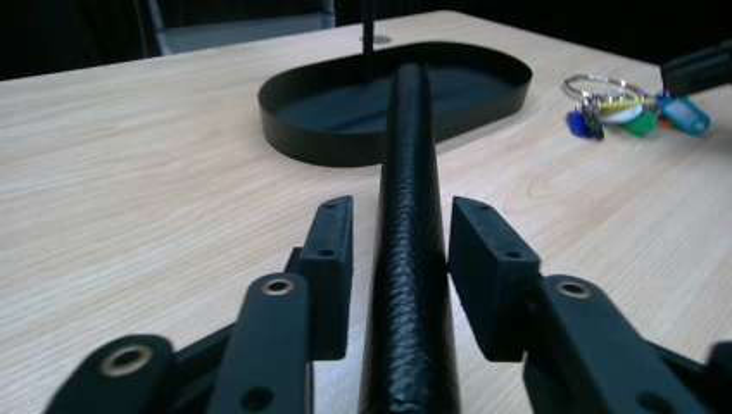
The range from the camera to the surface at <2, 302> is 7 inches.
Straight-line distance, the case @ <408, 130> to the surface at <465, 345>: 4 inches.
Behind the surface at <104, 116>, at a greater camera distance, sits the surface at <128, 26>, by 46 inches.
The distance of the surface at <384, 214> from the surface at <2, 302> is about 8 inches.
